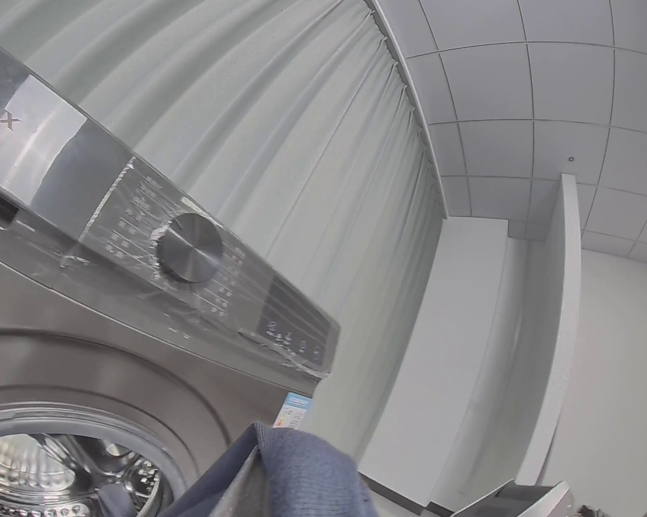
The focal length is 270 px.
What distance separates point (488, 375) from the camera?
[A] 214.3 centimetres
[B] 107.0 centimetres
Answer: [A] 214.3 centimetres
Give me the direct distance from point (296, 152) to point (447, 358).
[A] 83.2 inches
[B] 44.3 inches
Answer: [A] 83.2 inches
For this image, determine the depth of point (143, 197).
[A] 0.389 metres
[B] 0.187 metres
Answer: [B] 0.187 metres
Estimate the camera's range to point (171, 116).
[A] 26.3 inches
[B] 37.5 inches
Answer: [A] 26.3 inches
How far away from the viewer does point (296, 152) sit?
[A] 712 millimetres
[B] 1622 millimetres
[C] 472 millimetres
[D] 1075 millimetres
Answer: [D] 1075 millimetres
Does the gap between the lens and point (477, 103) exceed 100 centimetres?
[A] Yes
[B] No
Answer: [A] Yes
